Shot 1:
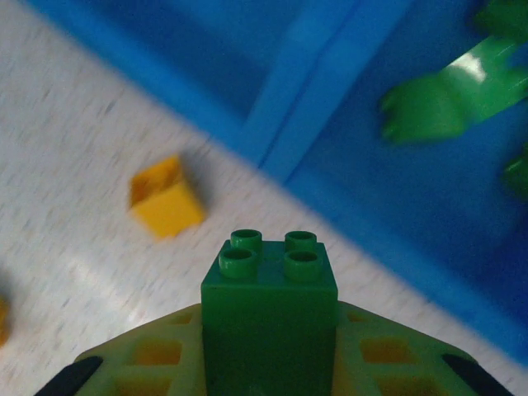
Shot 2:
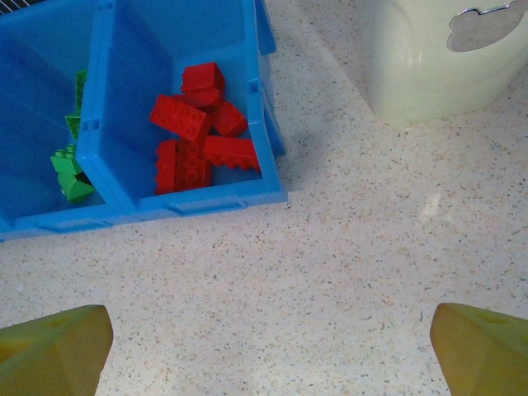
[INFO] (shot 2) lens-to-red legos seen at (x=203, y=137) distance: 13 inches
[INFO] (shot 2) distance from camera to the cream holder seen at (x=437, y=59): 9 inches
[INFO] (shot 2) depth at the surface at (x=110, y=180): 11 inches
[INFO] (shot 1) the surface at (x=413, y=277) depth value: 6 inches
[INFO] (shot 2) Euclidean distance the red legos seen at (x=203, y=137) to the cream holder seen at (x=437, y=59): 9 inches
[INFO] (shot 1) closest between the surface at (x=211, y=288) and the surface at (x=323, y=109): the surface at (x=211, y=288)
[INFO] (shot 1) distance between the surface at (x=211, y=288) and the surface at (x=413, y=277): 4 inches
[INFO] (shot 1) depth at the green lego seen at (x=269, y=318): 3 inches
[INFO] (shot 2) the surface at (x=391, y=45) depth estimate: 9 inches
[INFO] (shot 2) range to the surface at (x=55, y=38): 15 inches
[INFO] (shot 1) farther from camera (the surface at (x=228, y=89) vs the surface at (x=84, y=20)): the surface at (x=228, y=89)
